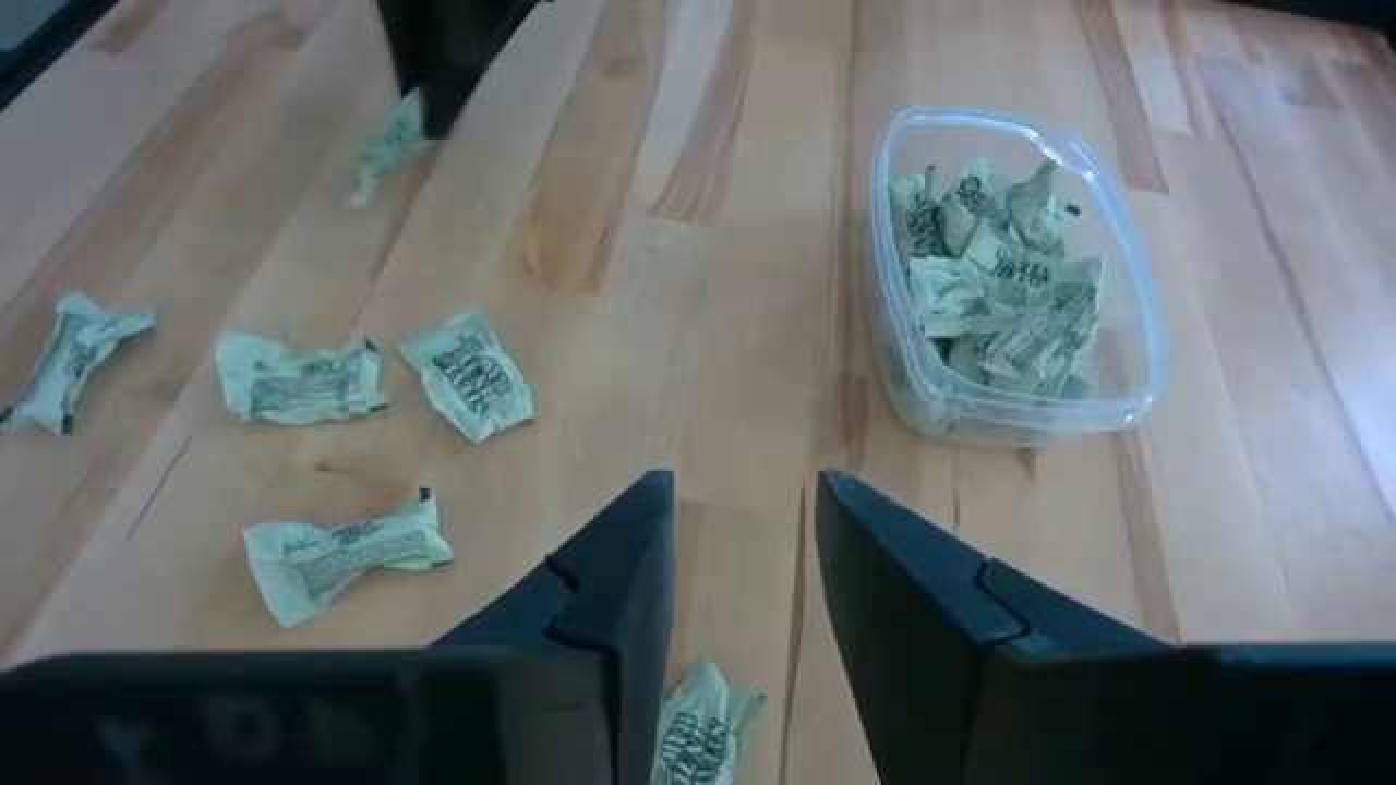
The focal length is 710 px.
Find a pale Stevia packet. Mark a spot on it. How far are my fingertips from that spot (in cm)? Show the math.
Where the fingertips would meet: pixel (761, 511), depth ≈ 10.9 cm
Pale Stevia packet: pixel (472, 380), depth ≈ 25.4 cm
Ahead = object depth - fingertip depth = 25.4 - 10.9 = 14.5 cm
Right of the fingertips ≈ -8.9 cm
Down from the fingertips ≈ -2.2 cm
Total distance = sqrt(ahead^2 + right^2 + down^2) = sqrt(14.5^2 + (-8.9)^2 + (-2.2)^2) = 17.2 cm
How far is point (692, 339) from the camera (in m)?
0.278
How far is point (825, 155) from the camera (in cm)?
34.2
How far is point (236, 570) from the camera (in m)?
0.216
